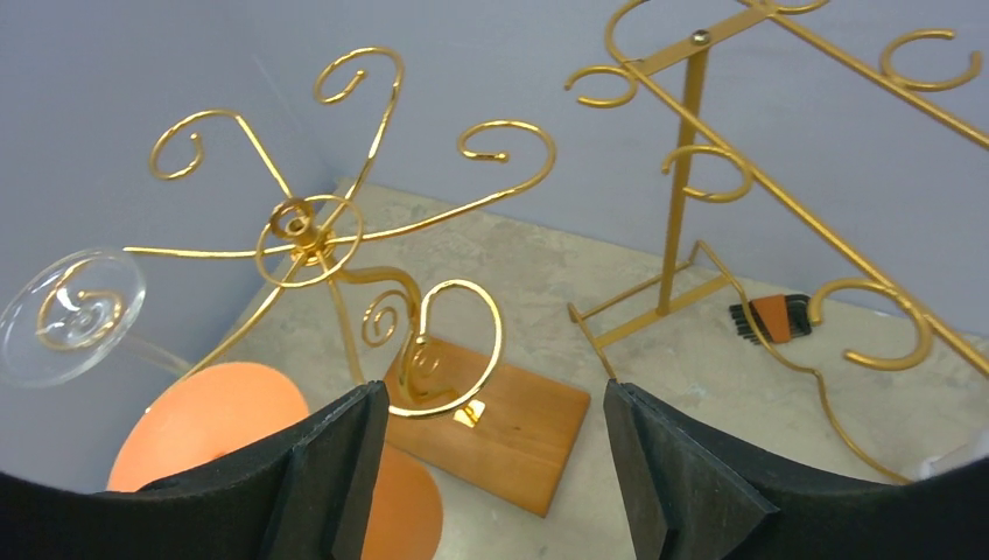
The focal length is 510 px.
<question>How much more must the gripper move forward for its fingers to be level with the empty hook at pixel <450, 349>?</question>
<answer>0.277 m</answer>
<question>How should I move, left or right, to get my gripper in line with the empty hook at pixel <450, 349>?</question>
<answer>left</answer>
